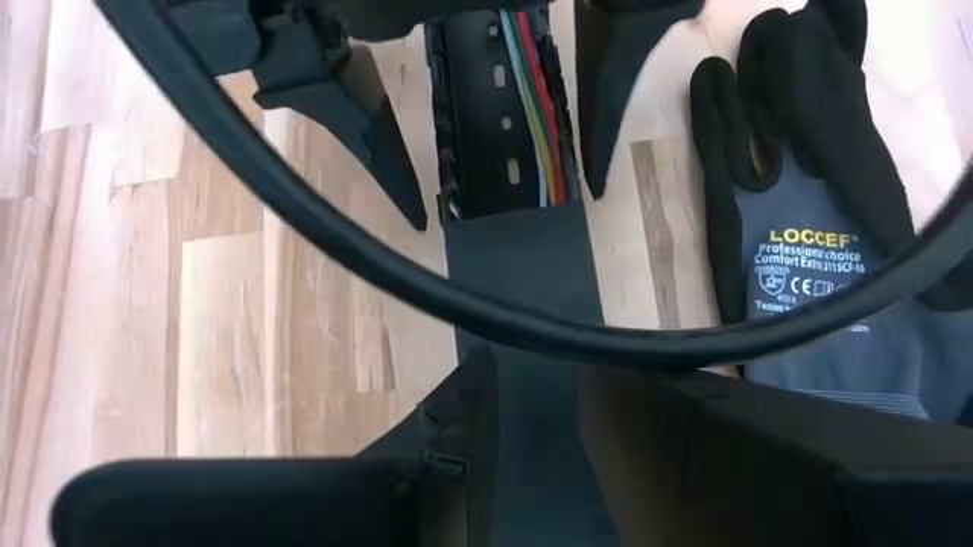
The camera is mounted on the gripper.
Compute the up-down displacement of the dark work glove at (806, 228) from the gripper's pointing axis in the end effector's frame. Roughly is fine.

6 mm up

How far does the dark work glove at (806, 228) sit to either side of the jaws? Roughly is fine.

117 mm to the right

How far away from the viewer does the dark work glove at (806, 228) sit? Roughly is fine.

196 mm

